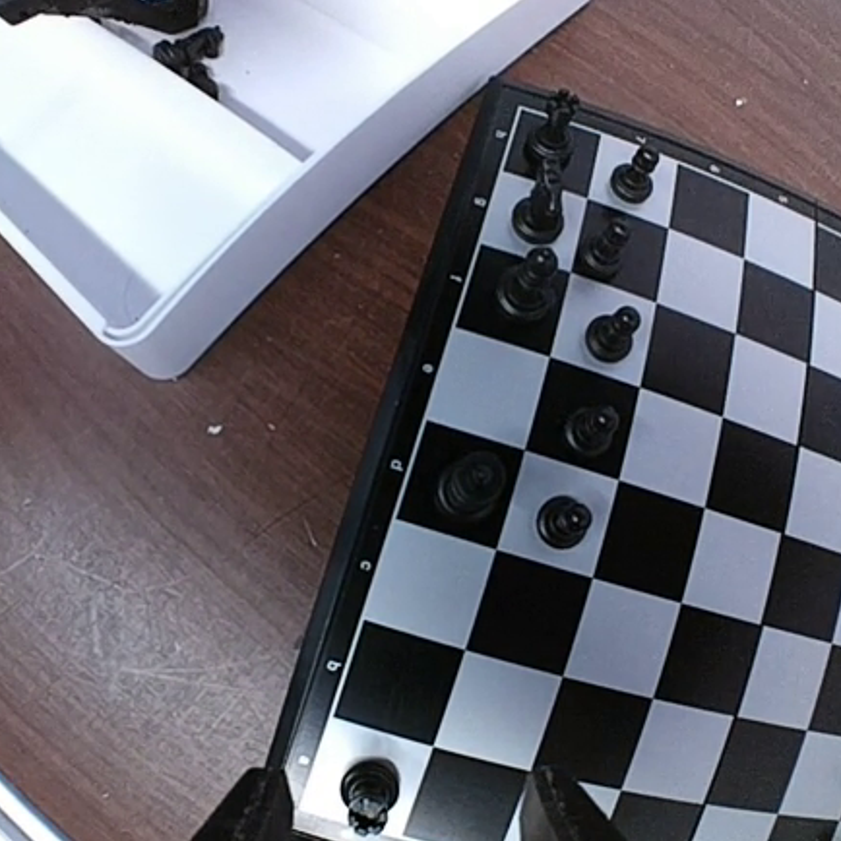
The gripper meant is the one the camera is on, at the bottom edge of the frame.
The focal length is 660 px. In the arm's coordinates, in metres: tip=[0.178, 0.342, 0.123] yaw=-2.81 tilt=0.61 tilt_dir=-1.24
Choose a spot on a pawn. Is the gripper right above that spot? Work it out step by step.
Pawn: pixel (632, 177)
Going straight down, the gripper lands at: (406, 701)
Gap right in the image: about 0.085 m
Gap up in the image: about 0.169 m
Image right, in the arm's axes = (cos(yaw), sin(yaw)) = (cos(-2.81), sin(-2.81)) = (-0.946, -0.326)
Image up, in the arm's axes = (-sin(yaw), cos(yaw)) = (0.326, -0.946)
Move = gap right * image right + gap up * image up = 0.085 * (-0.946, -0.326) + 0.169 * (0.326, -0.946) = (-0.025, -0.188) m
New position = tip + move = (0.178, 0.342) + (-0.025, -0.188) = (0.153, 0.154) m
Distance to move = sqrt((-0.025)^2 + (-0.188)^2) = 0.190 m
Lined up (within 0.02 m)? 0.190 >= 0.02, so no
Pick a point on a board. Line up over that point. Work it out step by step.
Board: pixel (710, 659)
Going straight down, the gripper lands at: (406, 701)
Gap right in the image: about 0.098 m
Gap up in the image: about 0.005 m
Image right, in the arm's axes = (cos(yaw), sin(yaw)) = (cos(-2.81), sin(-2.81)) = (-0.946, -0.326)
Image up, in the arm's axes = (-sin(yaw), cos(yaw)) = (0.326, -0.946)
Move = gap right * image right + gap up * image up = 0.098 * (-0.946, -0.326) + 0.005 * (0.326, -0.946) = (-0.091, -0.037) m
New position = tip + move = (0.178, 0.342) + (-0.091, -0.037) = (0.087, 0.305) m
Distance to move = sqrt((-0.091)^2 + (-0.037)^2) = 0.098 m
Lined up already (within 0.02 m)? 0.098 >= 0.02, so no
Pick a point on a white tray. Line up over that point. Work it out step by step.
White tray: pixel (155, 200)
Going straight down, the gripper lands at: (406, 701)
Gap right in the image: about -0.091 m
Gap up in the image: about 0.176 m
Image right, in the arm's axes = (cos(yaw), sin(yaw)) = (cos(-2.81), sin(-2.81)) = (-0.946, -0.326)
Image up, in the arm's axes = (-sin(yaw), cos(yaw)) = (0.326, -0.946)
Move = gap right * image right + gap up * image up = -0.091 * (-0.946, -0.326) + 0.176 * (0.326, -0.946) = (0.143, -0.137) m
New position = tip + move = (0.178, 0.342) + (0.143, -0.137) = (0.321, 0.205) m
Distance to move = sqrt(0.143^2 + (-0.137)^2) = 0.198 m
Lined up already (within 0.02 m)? 0.198 >= 0.02, so no
